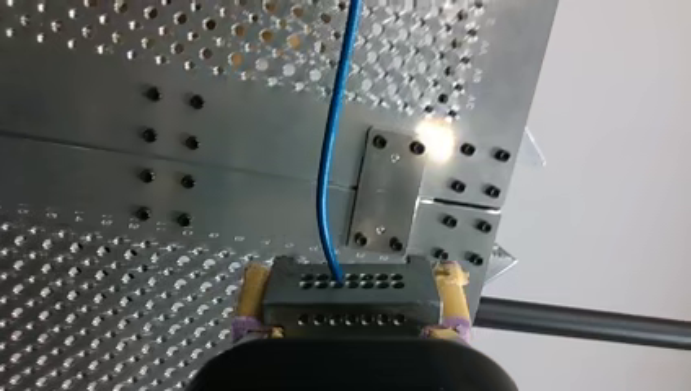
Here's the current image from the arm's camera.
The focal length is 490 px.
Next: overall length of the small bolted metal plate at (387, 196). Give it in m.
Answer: 0.096 m
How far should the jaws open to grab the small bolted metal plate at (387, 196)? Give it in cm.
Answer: 4.8 cm
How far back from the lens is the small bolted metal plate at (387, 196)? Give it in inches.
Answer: 15.4 in
